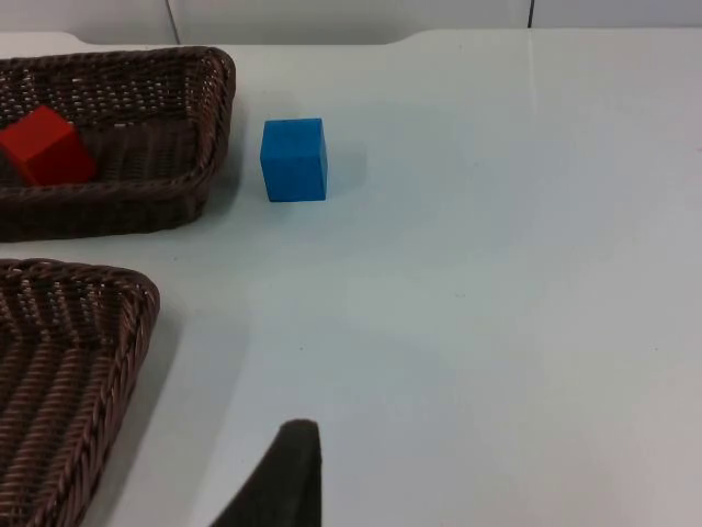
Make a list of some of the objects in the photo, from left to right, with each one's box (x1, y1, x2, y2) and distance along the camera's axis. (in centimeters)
- brown wicker basket: [0, 47, 235, 240], 63.1 cm
- brown wicker basket: [0, 260, 159, 527], 46.8 cm
- red cube: [0, 106, 97, 186], 53.1 cm
- blue cube: [260, 119, 327, 202], 53.5 cm

